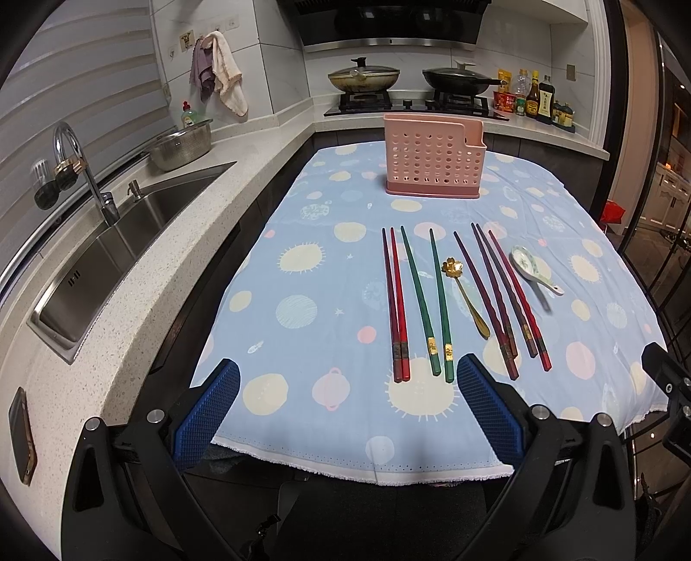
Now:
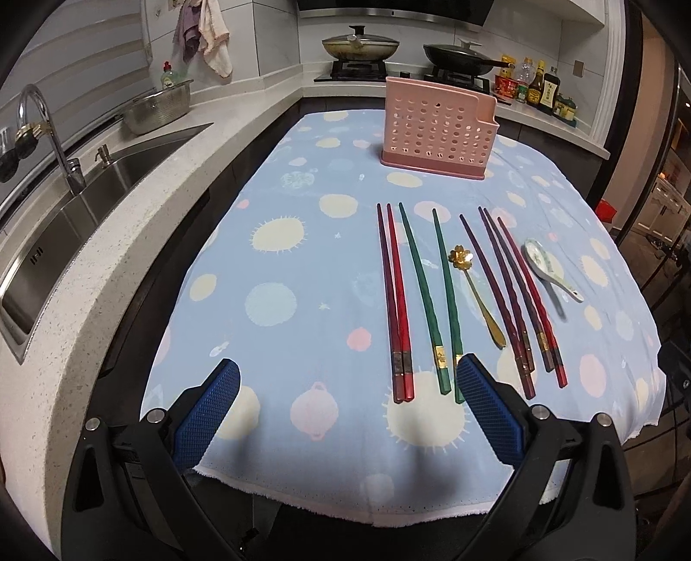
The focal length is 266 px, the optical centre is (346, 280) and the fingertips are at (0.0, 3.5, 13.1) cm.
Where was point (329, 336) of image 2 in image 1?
[343, 333]
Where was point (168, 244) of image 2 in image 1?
[208, 267]
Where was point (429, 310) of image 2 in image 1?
[423, 311]
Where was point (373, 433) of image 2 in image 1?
[377, 405]
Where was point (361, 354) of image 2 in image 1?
[368, 345]
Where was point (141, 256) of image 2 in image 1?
[187, 276]
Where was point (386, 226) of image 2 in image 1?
[389, 246]
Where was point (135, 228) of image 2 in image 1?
[180, 254]
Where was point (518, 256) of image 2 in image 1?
[505, 262]
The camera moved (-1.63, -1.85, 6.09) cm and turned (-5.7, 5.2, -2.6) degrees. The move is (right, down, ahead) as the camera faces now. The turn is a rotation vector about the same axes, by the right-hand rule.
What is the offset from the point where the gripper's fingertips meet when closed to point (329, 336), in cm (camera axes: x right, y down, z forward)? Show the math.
Match in image 1: (343, 333)
Lens distortion: small
Corrected for the turn = (343, 333) rotated by (5.7, -5.2, 2.6) degrees = (317, 305)
Disparity in y = 305 - 336 = -31 px
Pixels from centre = 305 - 280 = 25 px
Depth = (focal length · move down - pixels from centre · move ahead) / disparity = (266 · (-1.85) - 25 · 6.09) / (-31) = (-492.1 - 152.25) / (-31) = -644.35 / (-31) = 20.8 cm
Right of the camera = (x - centre x) · depth / focal length = (329 - 346) · 20.8 / 266 = -1.3 cm
Down from the camera = (y - centre y) · depth / focal length = (336 - 280) · 20.8 / 266 = 4.4 cm
From the fingertips = (right, down, depth) - fingertips = (-1.3, 4.4, 20.8) - (0.0, 3.5, 13.1) = (-1.3, 0.9, 7.7) cm
Would the fingertips close on that exact spot? no
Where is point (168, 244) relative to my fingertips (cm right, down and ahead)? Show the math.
Match in image 1: (208, 267)
Lens distortion: too large to triangulate
Estimated depth ≈ 26.6 cm
Right of the camera ≈ -21.3 cm
Down from the camera ≈ -4.3 cm
From the fingertips = (right, down, depth) - fingertips = (-21.3, -4.3, 26.6) - (0.0, 3.5, 13.1) = (-21.3, -7.8, 13.5) cm
Would the fingertips close on that exact spot? no
